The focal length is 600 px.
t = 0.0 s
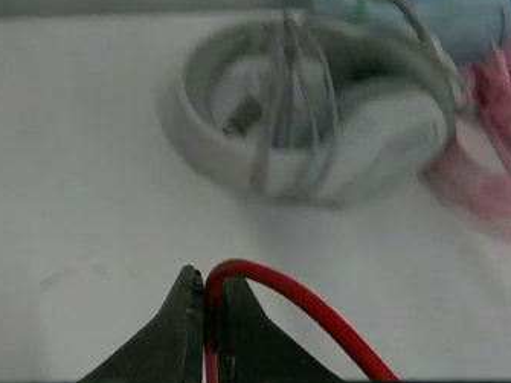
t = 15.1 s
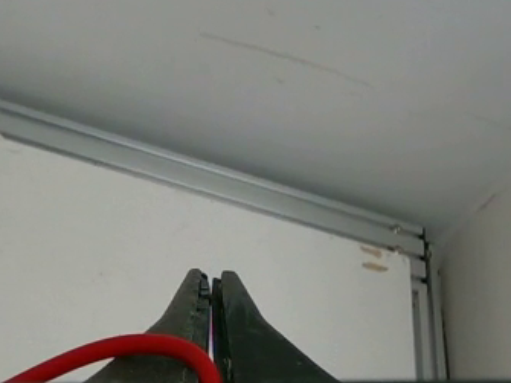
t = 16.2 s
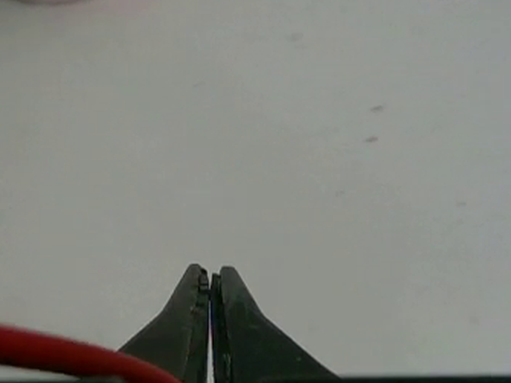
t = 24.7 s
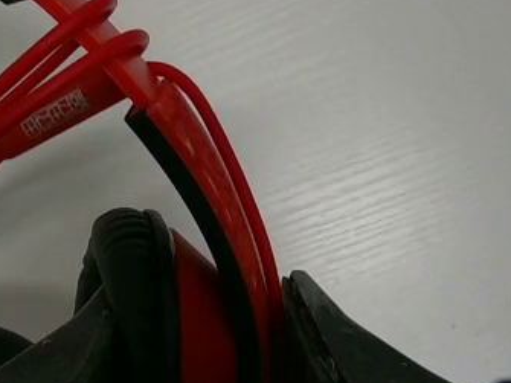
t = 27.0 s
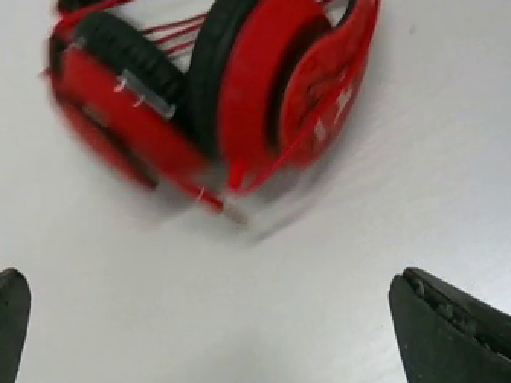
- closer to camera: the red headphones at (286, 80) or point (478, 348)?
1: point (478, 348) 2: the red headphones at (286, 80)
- 1: point (478, 348)
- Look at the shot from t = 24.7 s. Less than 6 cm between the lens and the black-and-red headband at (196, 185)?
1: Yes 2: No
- 2: No
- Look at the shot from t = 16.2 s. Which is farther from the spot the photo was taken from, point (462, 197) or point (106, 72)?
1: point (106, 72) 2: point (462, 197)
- 1: point (106, 72)
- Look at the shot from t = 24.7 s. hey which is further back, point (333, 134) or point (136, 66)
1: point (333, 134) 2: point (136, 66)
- 1: point (333, 134)
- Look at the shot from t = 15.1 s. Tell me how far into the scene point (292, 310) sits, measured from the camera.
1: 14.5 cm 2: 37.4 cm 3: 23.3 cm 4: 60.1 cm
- 4: 60.1 cm
